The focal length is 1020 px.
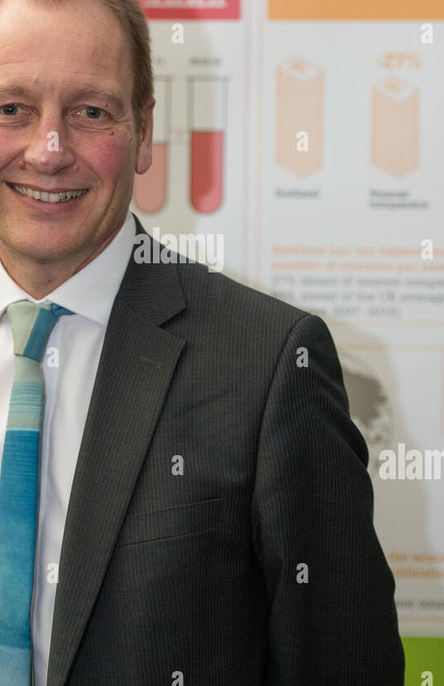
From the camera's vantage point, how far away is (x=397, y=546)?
262 cm

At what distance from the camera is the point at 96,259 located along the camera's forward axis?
171 centimetres

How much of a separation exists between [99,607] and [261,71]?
59.5 inches

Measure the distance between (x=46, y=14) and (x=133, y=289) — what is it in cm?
47

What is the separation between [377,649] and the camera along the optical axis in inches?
67.8

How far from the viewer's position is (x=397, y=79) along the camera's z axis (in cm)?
255

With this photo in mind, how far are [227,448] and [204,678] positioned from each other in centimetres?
35

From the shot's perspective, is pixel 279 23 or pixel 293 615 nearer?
pixel 293 615

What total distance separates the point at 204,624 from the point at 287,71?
1.50m

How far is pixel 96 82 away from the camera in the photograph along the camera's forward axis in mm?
1638

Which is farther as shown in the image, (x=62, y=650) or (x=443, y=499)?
(x=443, y=499)

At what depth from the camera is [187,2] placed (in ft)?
8.38

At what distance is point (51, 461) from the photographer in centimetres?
165

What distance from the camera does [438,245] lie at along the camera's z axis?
102 inches

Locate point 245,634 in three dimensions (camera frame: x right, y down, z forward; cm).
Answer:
(4, 46, 164)

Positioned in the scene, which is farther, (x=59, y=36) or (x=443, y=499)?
(x=443, y=499)

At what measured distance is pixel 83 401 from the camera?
1.68 meters

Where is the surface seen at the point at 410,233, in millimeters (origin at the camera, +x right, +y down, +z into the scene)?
(475, -277, 2582)

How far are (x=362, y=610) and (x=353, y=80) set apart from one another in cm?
140

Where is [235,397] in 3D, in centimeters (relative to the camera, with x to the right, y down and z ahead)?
(2, 8, 160)

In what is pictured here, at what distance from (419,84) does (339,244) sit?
45cm
